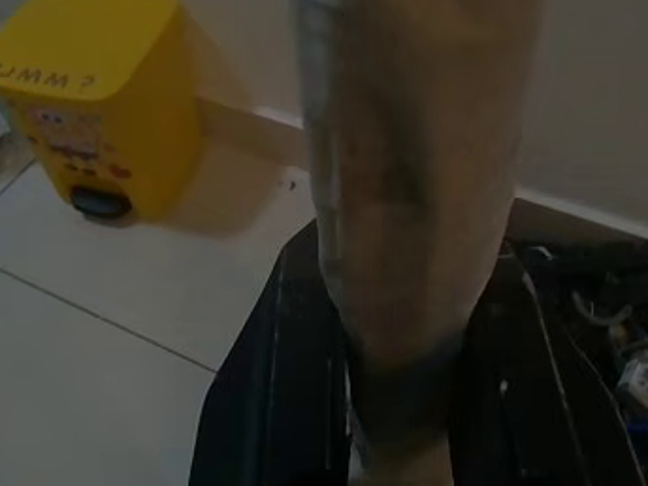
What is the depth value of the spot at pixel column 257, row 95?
100.7 cm
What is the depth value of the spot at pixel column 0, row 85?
89.4 cm
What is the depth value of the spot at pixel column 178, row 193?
106.5 cm
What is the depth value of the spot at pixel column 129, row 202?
102.2 cm
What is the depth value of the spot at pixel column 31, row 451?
88.9 cm
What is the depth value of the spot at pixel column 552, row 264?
87.0 cm
